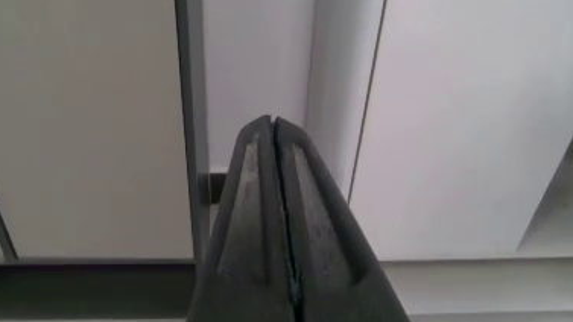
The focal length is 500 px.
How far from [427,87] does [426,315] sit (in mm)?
454

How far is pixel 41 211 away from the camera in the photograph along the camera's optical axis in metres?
0.644

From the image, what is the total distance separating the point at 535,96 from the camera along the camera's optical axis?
2.090 feet

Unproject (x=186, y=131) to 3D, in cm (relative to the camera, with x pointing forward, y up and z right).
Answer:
(59.3, 3.6, -12.3)

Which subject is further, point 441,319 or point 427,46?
point 441,319

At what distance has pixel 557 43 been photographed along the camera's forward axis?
0.596 m

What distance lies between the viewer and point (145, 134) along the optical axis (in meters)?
0.587

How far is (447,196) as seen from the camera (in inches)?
28.52

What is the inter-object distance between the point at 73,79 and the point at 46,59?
0.115ft

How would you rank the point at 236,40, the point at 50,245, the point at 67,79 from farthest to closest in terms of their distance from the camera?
the point at 236,40 > the point at 50,245 > the point at 67,79

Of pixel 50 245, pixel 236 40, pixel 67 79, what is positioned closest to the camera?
pixel 67 79

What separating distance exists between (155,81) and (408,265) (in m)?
0.587

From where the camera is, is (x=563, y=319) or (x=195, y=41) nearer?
(x=195, y=41)

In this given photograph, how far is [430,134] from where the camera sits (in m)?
0.652

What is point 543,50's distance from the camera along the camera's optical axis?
59.9cm

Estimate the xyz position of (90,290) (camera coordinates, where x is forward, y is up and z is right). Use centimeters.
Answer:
(82.0, -22.3, -33.7)

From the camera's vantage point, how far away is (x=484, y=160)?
0.691 meters

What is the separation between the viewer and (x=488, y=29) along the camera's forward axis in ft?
1.877

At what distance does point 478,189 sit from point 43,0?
601 mm

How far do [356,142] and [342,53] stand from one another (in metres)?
0.113

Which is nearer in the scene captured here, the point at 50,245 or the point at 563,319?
the point at 50,245

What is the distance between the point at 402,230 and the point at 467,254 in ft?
0.434

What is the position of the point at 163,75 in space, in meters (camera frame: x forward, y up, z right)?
(0.543, 0.096, -0.139)
